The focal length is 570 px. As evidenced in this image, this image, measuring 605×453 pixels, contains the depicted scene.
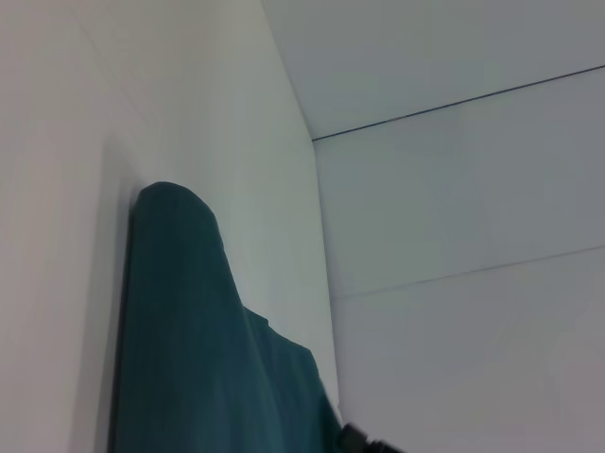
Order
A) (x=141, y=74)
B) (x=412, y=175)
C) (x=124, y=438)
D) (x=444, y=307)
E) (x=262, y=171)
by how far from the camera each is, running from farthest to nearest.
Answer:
(x=412, y=175) → (x=444, y=307) → (x=262, y=171) → (x=141, y=74) → (x=124, y=438)

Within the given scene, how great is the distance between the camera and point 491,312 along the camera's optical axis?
0.903 meters

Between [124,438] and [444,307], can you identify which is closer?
[124,438]

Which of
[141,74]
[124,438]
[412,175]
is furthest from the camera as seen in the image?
[412,175]

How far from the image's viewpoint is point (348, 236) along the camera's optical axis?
3.522 feet

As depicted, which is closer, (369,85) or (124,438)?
(124,438)

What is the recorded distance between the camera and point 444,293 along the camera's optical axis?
0.946 metres

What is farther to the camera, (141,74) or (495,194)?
(495,194)

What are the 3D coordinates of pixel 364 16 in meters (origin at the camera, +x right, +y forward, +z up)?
(0.116, 0.988, 0.366)

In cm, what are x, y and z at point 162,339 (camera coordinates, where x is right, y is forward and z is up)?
(-6.6, 28.6, -5.4)

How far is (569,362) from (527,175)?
0.341 m

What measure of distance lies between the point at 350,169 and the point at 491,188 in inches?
10.84

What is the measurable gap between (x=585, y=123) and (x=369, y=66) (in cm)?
39.7

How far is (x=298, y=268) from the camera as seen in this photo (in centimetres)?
79.9

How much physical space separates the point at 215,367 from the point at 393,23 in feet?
2.793

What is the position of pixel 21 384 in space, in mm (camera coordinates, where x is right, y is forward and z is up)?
(-107, 226, -60)

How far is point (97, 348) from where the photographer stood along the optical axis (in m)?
0.282

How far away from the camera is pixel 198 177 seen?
1.570ft

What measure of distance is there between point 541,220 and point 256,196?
21.39 inches

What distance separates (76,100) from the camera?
314mm

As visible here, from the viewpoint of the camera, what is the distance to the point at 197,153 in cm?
48.9

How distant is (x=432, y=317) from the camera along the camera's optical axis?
931 mm

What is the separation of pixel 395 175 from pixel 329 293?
10.65 inches
